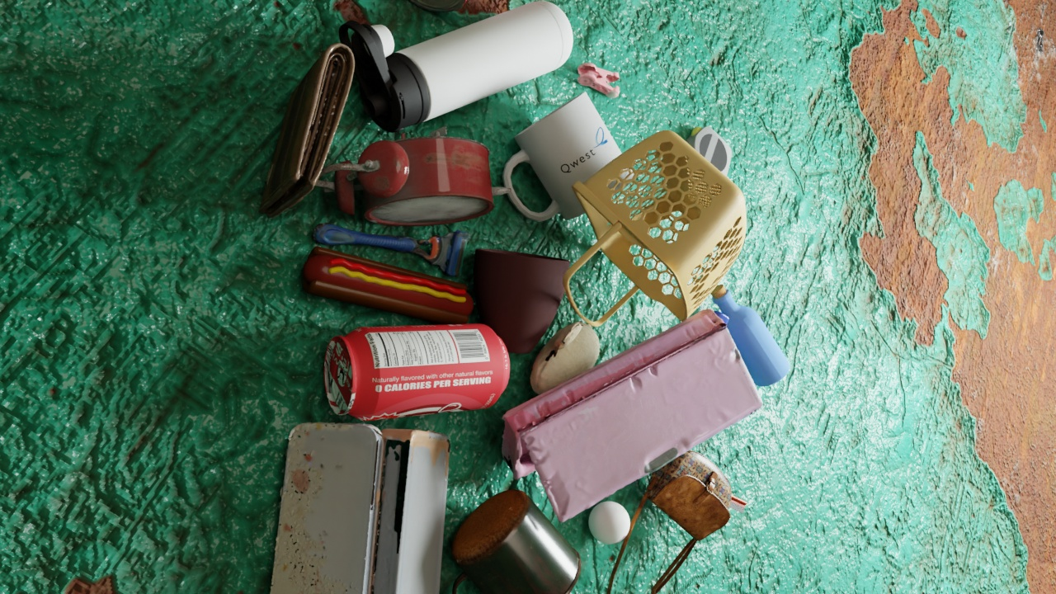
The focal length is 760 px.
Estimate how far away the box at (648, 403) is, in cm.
68.5
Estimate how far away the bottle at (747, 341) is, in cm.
88.2
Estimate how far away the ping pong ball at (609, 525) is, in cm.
73.6
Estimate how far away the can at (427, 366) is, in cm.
62.9
